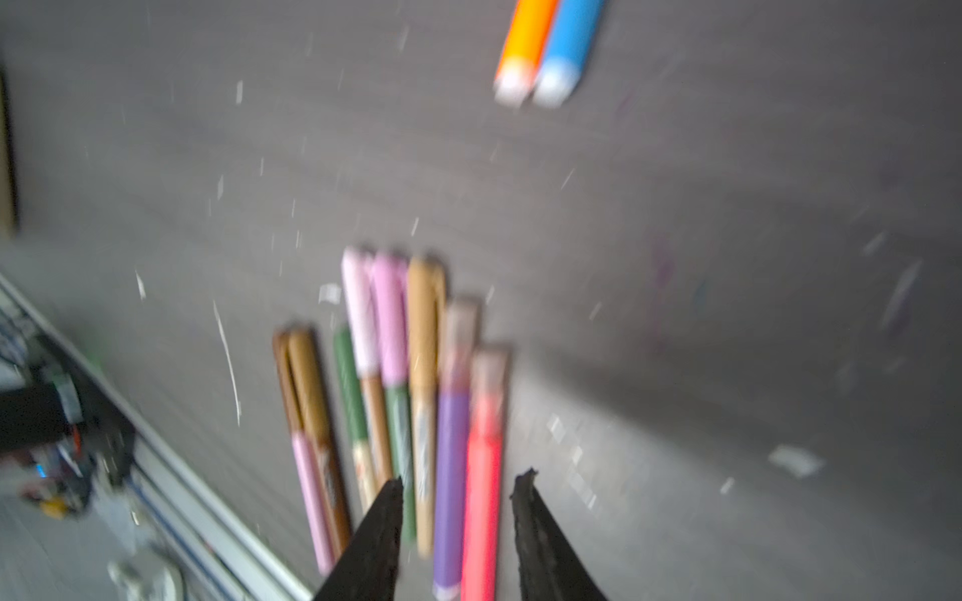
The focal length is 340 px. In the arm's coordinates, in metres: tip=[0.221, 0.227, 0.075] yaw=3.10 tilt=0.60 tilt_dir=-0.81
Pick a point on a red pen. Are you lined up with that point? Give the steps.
Red pen: at (484, 469)
Where the gripper would land if it went straight down: (522, 413)
Gap right in the image ≈ -0.013 m
Gap up in the image ≈ -0.021 m
Image right, in the arm's axes = (cos(yaw), sin(yaw)) = (cos(3.10), sin(3.10)) = (-0.999, 0.042)
Image up, in the arm's axes = (-sin(yaw), cos(yaw)) = (-0.042, -0.999)
Move = gap right · image right + gap up · image up = -0.013 · (-0.999, 0.042) + (-0.021) · (-0.042, -0.999) = (0.014, 0.020) m
Target = tip + move = (0.221, 0.227) + (0.014, 0.020) = (0.235, 0.247) m
Distance to move = √(0.014² + 0.020²) = 0.024 m
Lined up (within 0.02 m)? 0.024 ≥ 0.02, so no
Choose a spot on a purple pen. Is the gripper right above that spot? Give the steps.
Purple pen: at (450, 457)
Where the gripper would land if it went straight down: (522, 413)
Gap right in the image ≈ -0.029 m
Gap up in the image ≈ -0.019 m
Image right, in the arm's axes = (cos(yaw), sin(yaw)) = (cos(3.10), sin(3.10)) = (-0.999, 0.042)
Image up, in the arm's axes = (-sin(yaw), cos(yaw)) = (-0.042, -0.999)
Move = gap right · image right + gap up · image up = -0.029 · (-0.999, 0.042) + (-0.019) · (-0.042, -0.999) = (0.030, 0.018) m
Target = tip + move = (0.221, 0.227) + (0.030, 0.018) = (0.251, 0.245) m
Distance to move = √(0.030² + 0.018²) = 0.035 m
Lined up (within 0.02 m)? 0.035 ≥ 0.02, so no
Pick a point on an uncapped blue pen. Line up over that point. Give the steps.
Uncapped blue pen: at (565, 46)
Where the gripper would land if it went straight down: (522, 413)
Gap right in the image ≈ 0.019 m
Gap up in the image ≈ 0.136 m
Image right, in the arm's axes = (cos(yaw), sin(yaw)) = (cos(3.10), sin(3.10)) = (-0.999, 0.042)
Image up, in the arm's axes = (-sin(yaw), cos(yaw)) = (-0.042, -0.999)
Move = gap right · image right + gap up · image up = 0.019 · (-0.999, 0.042) + 0.136 · (-0.042, -0.999) = (-0.025, -0.135) m
Target = tip + move = (0.221, 0.227) + (-0.025, -0.135) = (0.196, 0.092) m
Distance to move = √((-0.025)² + (-0.135)²) = 0.137 m
Lined up to begin with (within 0.02 m)? 0.137 ≥ 0.02, so no
